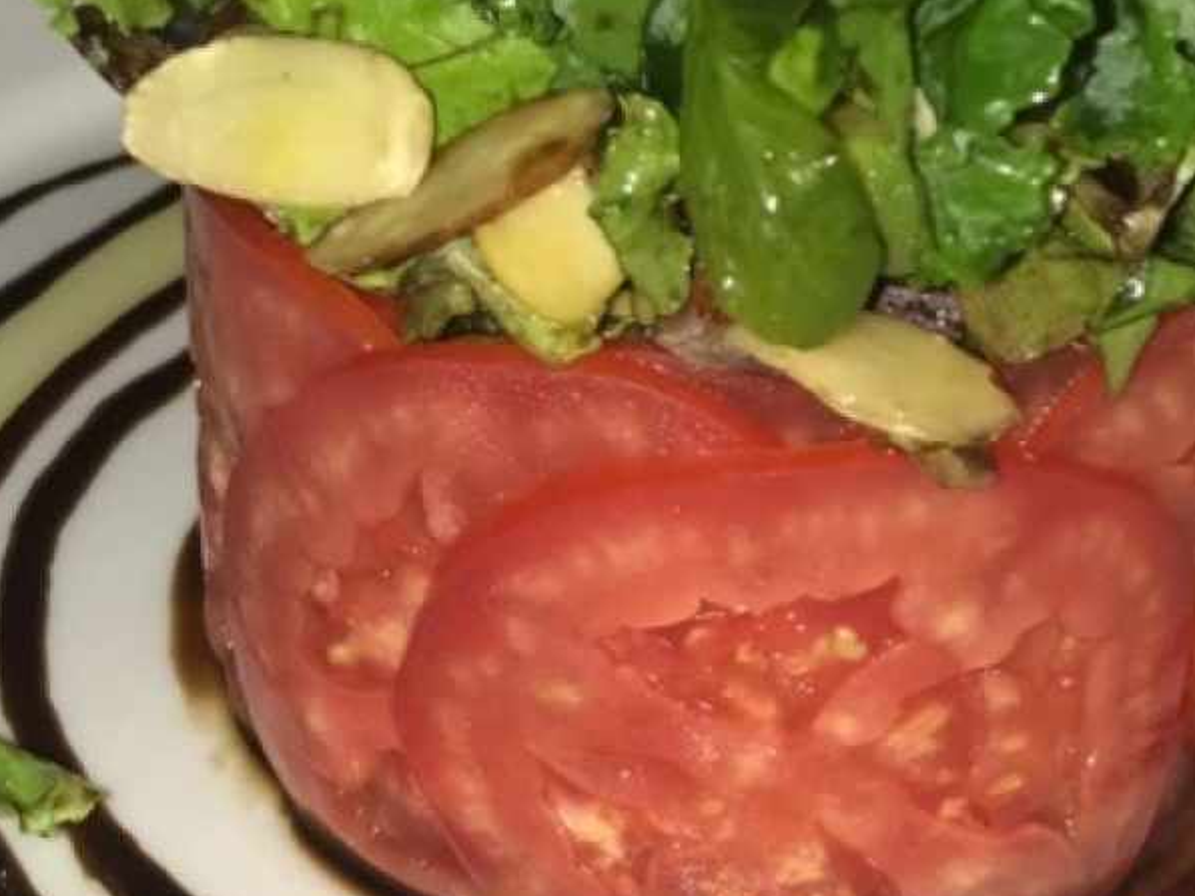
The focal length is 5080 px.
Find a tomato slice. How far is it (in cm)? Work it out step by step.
Pixel: (799, 714)
Edge pixels: (406, 744), (1175, 682)
Apparent span = sqrt((1175 - 406)^2 + (744 - 682)^2) = 771 px
Real span ≈ 5.6 cm
Depth = focal length * real span / apparent span = 5080 * 5.6 / 771 = 36.9 cm
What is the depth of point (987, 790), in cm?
37.6
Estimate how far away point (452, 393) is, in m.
0.359
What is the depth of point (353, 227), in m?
0.346
